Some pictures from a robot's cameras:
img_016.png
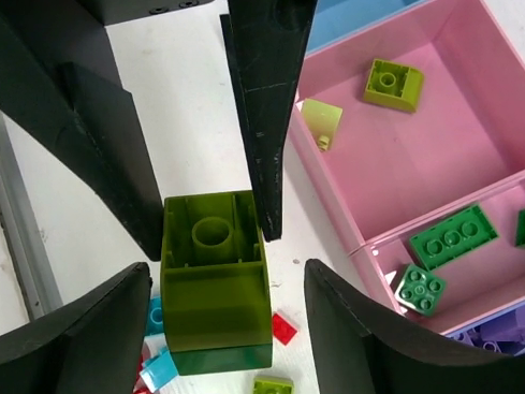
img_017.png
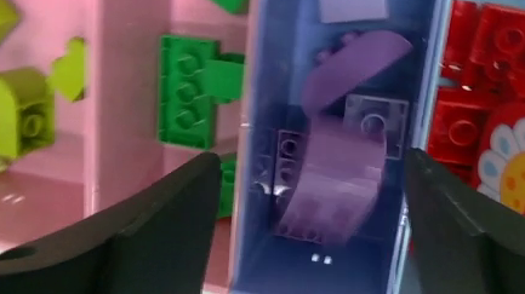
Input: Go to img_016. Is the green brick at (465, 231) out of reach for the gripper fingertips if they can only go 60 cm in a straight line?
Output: no
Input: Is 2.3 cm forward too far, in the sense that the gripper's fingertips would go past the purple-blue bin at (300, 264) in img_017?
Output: yes
